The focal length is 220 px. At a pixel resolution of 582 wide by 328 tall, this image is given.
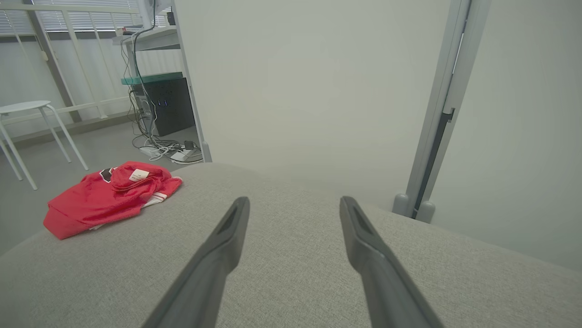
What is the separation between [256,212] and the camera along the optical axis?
1.335 ft

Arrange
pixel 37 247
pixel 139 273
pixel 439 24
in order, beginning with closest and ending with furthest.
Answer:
pixel 139 273
pixel 37 247
pixel 439 24

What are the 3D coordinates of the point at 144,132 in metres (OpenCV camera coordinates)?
(-1.449, -0.502, 2.225)

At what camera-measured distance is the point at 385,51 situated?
56.2cm

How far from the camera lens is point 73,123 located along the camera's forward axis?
247.7cm

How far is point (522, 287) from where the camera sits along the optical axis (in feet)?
0.87

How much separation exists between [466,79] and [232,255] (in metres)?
0.64

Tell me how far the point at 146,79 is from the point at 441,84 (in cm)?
222.0

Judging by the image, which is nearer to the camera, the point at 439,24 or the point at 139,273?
the point at 139,273

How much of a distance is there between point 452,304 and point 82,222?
0.55 meters

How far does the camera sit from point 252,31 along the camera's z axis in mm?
758

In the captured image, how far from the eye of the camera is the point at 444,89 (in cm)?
52.8

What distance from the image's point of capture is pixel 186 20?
90.4 centimetres

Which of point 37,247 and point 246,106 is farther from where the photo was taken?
point 246,106

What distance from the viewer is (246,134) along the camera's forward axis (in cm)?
99.3

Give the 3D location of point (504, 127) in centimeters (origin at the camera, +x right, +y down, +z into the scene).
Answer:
(48.0, -12.4, 48.4)

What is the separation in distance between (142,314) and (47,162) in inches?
100.62

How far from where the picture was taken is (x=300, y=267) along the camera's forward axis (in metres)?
0.29

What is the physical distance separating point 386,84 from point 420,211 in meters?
0.39

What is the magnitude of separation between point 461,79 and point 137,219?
73.9 cm

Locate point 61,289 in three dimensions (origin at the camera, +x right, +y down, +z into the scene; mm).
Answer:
(-307, 143, 288)

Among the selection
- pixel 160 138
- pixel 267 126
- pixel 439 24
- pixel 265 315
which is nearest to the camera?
pixel 265 315

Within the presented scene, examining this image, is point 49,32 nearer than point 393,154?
No
